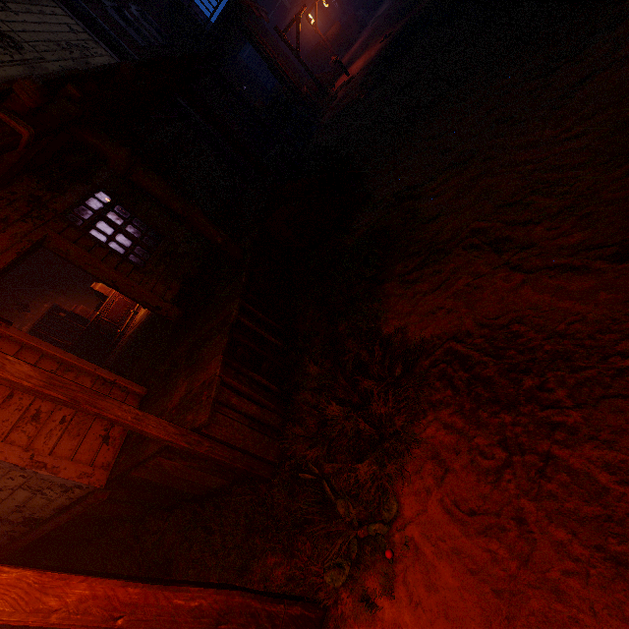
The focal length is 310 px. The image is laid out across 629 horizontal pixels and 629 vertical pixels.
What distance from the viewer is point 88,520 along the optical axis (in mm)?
4723

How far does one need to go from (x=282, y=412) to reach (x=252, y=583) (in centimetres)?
150

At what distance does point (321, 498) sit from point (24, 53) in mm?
9600

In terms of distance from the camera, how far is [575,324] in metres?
2.05

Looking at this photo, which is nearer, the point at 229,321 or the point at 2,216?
the point at 229,321

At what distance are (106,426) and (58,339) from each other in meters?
10.1

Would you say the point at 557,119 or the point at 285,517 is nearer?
the point at 285,517

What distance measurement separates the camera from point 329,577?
1.92 m

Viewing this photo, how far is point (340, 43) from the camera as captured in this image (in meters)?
19.7

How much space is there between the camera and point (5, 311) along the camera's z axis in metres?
10.6

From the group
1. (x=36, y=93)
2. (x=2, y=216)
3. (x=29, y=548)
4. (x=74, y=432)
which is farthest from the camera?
(x=29, y=548)

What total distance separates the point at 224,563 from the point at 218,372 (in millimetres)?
1738

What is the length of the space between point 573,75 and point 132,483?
21.8ft

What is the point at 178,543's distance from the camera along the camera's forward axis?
12.1 ft

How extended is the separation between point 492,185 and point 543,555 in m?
3.26

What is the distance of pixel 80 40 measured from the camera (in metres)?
7.96

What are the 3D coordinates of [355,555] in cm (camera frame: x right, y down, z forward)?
(26, 154, 201)

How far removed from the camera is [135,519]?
471 cm

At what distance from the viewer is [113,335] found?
10.0 m

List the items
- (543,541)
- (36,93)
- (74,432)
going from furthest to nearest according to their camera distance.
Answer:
(74,432) → (36,93) → (543,541)

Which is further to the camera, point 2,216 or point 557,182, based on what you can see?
point 2,216

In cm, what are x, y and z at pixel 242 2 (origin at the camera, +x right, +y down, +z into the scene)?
(-272, -1176, 1185)

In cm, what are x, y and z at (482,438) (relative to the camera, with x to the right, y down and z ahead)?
(110, 81, 206)
